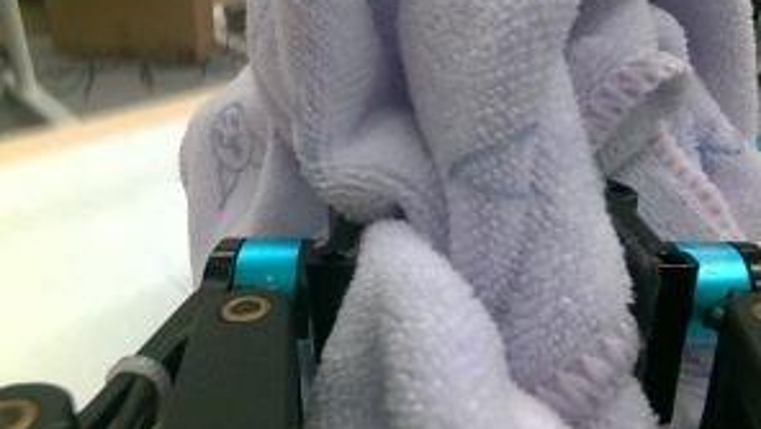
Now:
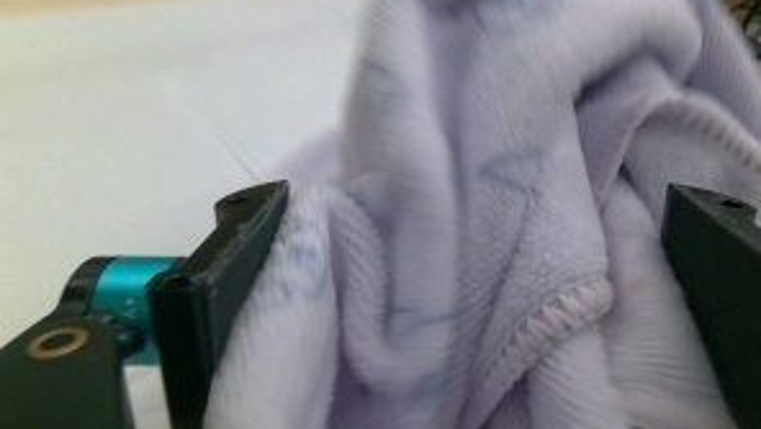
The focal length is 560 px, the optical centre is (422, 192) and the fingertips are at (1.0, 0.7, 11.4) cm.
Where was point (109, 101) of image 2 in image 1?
[63, 256]
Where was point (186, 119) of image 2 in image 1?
[134, 260]
